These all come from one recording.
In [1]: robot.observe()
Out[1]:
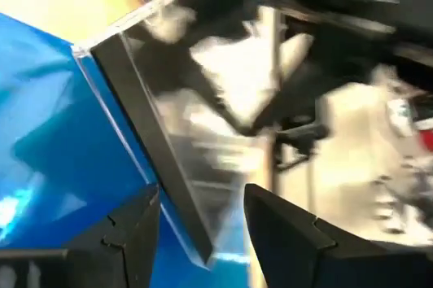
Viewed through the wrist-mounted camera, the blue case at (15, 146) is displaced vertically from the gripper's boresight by 1.2 cm up.
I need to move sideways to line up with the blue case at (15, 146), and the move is 9.2 cm to the left.
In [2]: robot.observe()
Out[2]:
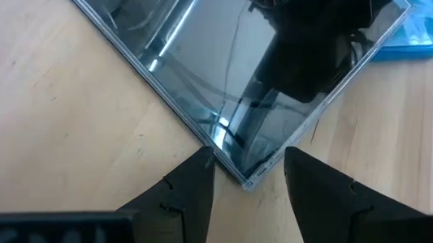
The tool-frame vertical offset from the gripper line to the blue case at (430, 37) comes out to 4.4 cm up.
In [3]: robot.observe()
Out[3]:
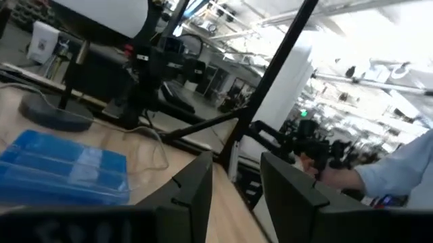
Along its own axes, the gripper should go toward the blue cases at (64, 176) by 22.7 cm to the left and 11.9 cm down.
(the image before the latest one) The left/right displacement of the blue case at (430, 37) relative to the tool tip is 12.7 cm to the right.
